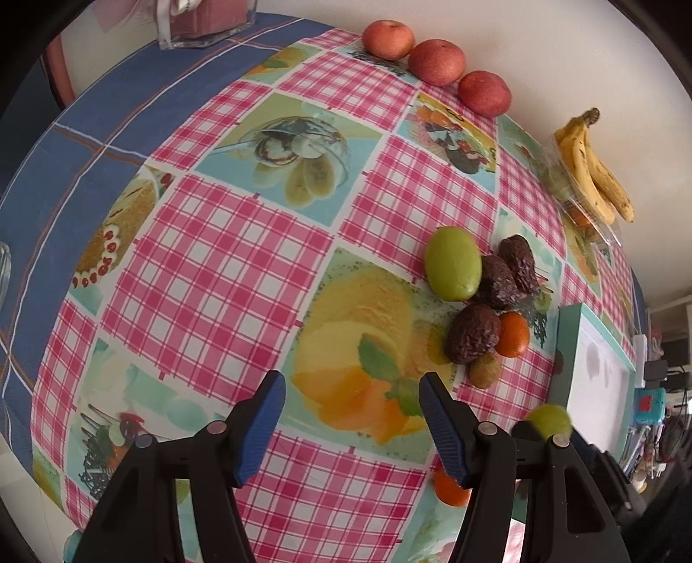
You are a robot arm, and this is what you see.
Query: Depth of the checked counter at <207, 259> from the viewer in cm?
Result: 14.3
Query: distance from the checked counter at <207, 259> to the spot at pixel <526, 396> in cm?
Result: 27.0
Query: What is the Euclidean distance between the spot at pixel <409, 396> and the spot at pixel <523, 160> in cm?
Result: 34.9
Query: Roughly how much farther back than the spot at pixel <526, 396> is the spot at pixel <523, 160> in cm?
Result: 8.2
